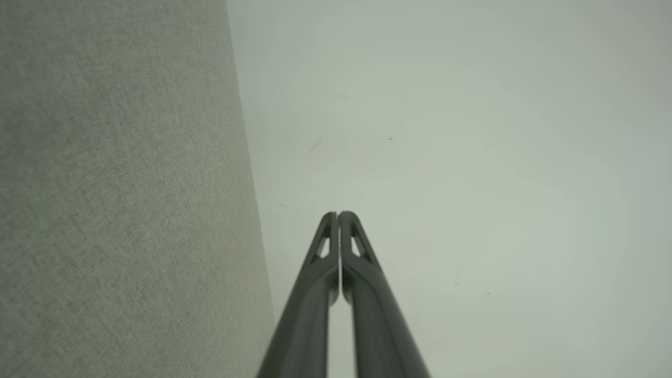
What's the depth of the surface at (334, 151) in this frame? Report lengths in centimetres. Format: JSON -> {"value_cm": 61.3}
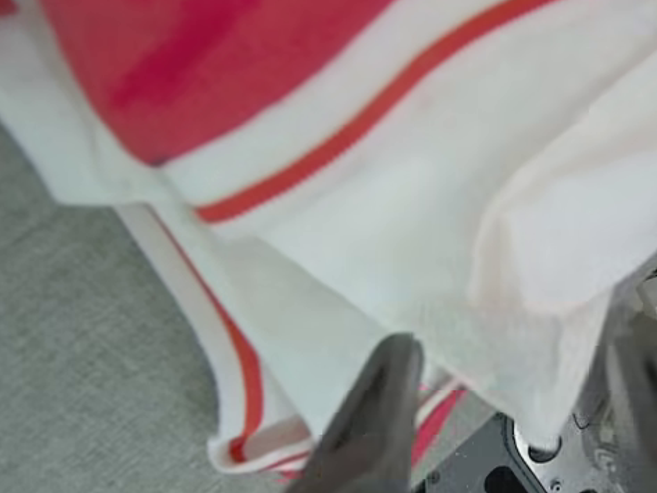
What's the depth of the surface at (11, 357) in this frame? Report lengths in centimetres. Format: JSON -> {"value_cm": 11.8}
